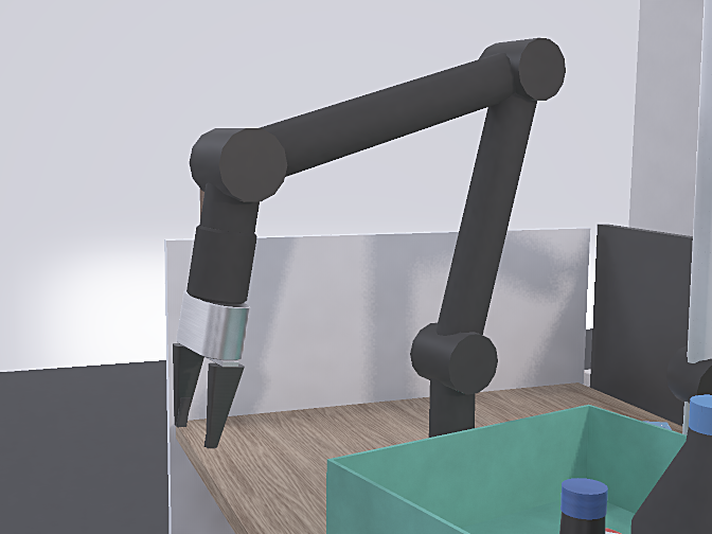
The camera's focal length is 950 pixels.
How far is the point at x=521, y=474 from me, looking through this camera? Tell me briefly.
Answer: Depth: 1.167 m.
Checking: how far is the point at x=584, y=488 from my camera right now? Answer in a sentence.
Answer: That's 0.626 m.
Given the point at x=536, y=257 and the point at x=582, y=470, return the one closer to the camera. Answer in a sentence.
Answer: The point at x=582, y=470 is nearer.
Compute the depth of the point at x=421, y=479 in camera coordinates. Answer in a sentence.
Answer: Its depth is about 1.077 m.
